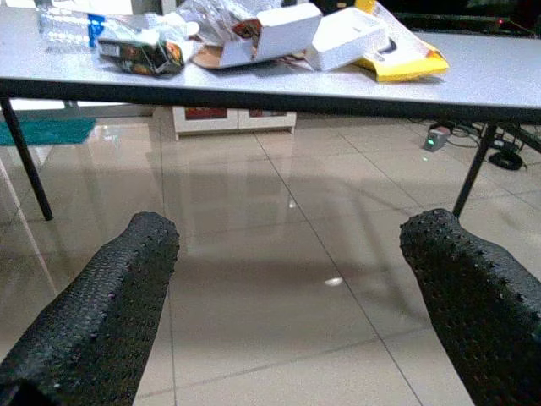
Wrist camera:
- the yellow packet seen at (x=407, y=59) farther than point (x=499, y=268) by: 414 mm
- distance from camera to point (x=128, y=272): 69 mm
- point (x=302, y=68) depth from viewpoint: 487 mm
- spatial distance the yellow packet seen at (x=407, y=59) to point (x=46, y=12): 510 mm
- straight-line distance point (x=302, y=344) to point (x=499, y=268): 846 mm
